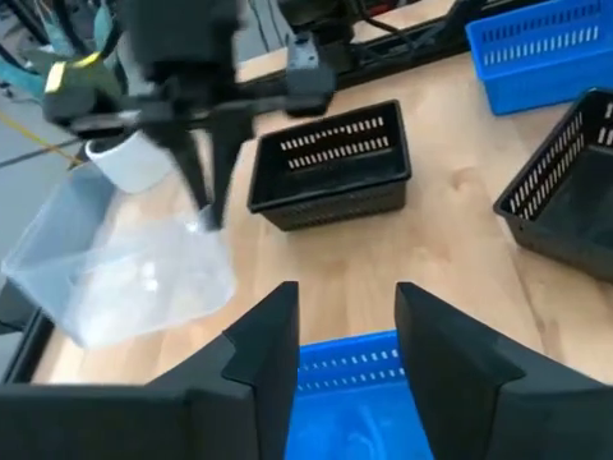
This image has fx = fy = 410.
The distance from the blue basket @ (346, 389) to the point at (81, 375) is 28.6 cm.
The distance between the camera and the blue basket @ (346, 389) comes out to 31.0 cm.
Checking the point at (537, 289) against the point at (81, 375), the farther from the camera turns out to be the point at (81, 375).
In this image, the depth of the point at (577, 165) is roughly 36.9 cm.
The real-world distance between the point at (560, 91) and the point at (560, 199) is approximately 12.9 cm.
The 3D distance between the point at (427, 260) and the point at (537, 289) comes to 8.9 cm.
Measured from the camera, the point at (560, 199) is 35.6 cm away.
